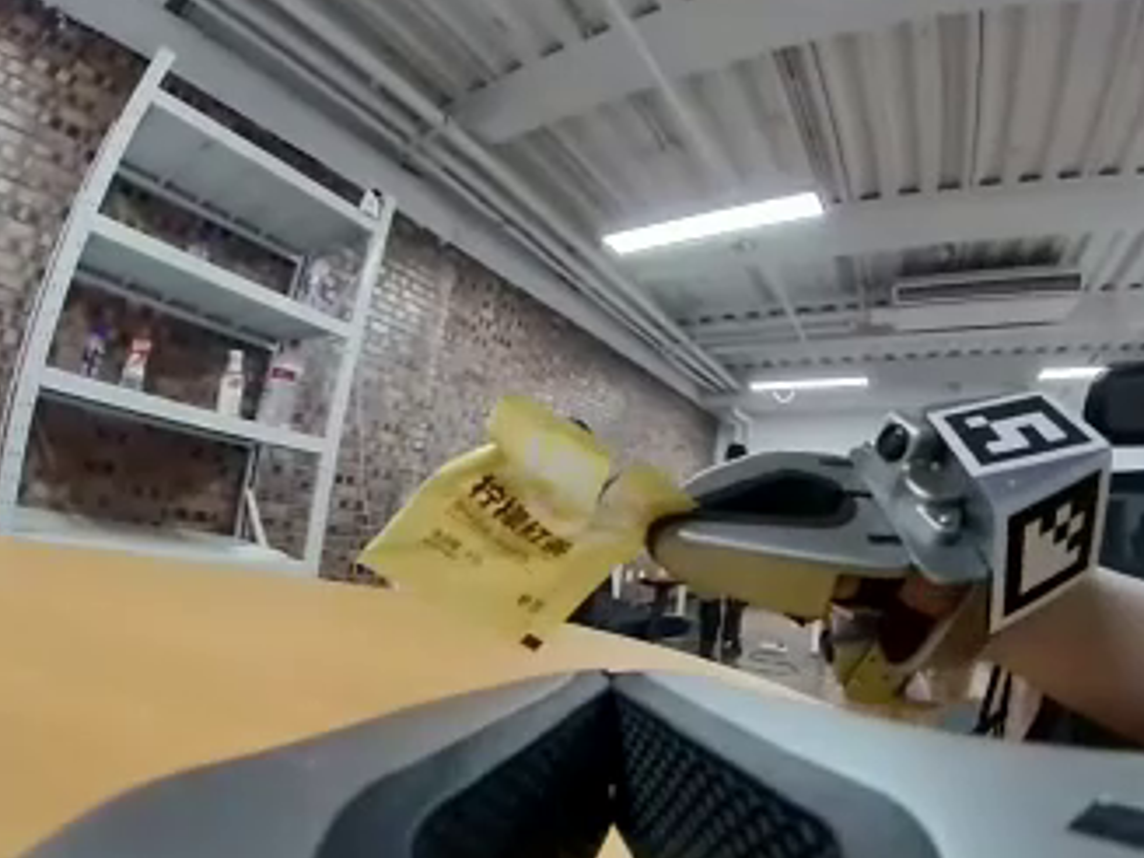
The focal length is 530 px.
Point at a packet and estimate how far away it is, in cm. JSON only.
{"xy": [519, 523], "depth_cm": 18.5}
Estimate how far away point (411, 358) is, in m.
2.668
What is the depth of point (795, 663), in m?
3.154
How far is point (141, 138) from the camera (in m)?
1.289
